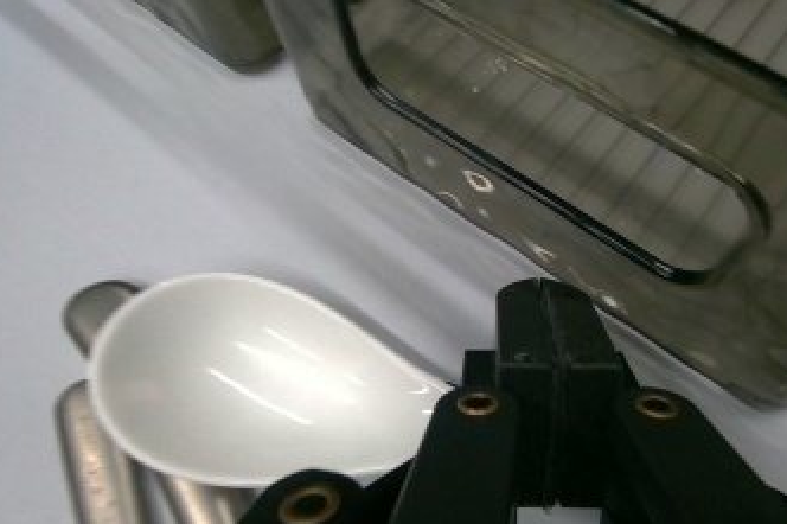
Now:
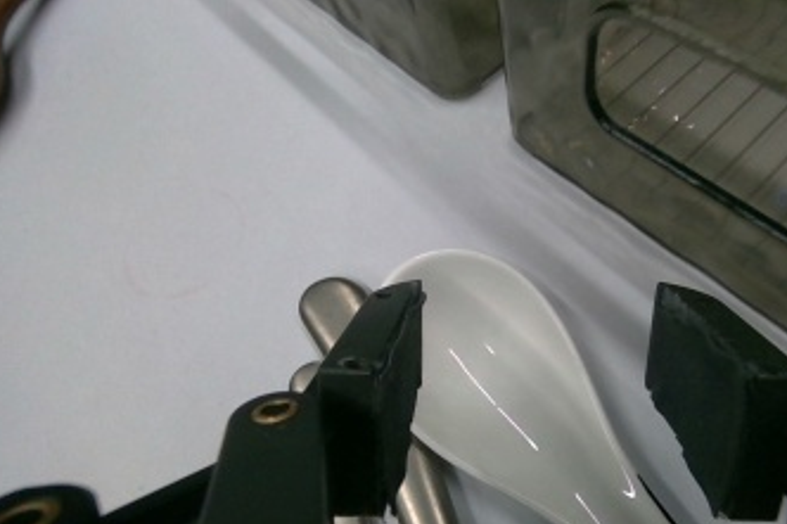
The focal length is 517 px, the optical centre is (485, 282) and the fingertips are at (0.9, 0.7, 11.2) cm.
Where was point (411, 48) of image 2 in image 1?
[188, 17]
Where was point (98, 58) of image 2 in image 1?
out of view
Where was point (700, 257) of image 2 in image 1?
[503, 230]
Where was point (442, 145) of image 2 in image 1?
[236, 124]
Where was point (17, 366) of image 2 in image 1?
out of view
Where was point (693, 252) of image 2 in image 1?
[498, 227]
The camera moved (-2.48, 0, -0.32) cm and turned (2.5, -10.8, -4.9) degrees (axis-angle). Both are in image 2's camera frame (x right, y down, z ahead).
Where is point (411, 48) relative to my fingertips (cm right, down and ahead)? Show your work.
Match in image 1: (188, 17)
Lens distortion: small
Corrected for the turn = (188, 17) rotated by (-2.5, 10.8, 4.9) degrees = (330, 46)
Disparity in x = 330 - 411 = -81 px
Pixels from centre = 330 - 485 = -155 px
Depth = (focal length * move right - pixels from centre * move ahead) / disparity = (517 * (-2.48) - (-155) * (-0.32)) / (-81) = (-1282.16 - 49.6) / (-81) = -1331.76 / (-81) = 16.4 cm
Right of the camera = (x - centre x) * depth / focal length = (411 - 485) * 16.4 / 517 = -2.3 cm
Down from the camera = (y - centre y) * depth / focal length = (48 - 282) * 16.4 / 517 = -7.4 cm
From the fingertips = (right, down, depth) - fingertips = (-2.3, -7.4, 16.4) - (0.9, 0.7, 11.2) = (-3.2, -8.1, 5.2) cm
Between the fingers? no
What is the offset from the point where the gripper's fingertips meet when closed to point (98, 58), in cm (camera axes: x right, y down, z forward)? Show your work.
Match in image 1: out of view, so can't triangulate
Estimated depth ≈ 20.8 cm
Right of the camera ≈ -15.7 cm
Down from the camera ≈ -9.1 cm
From the fingertips = (right, down, depth) - fingertips = (-15.7, -9.1, 20.8) - (0.9, 0.7, 11.2) = (-16.6, -9.8, 9.6) cm
Between the fingers? no
